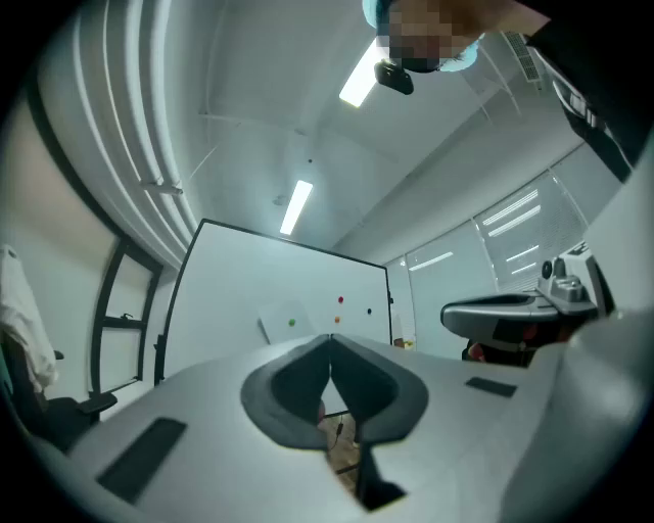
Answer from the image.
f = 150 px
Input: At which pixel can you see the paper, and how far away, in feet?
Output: (278, 326), 2 ft
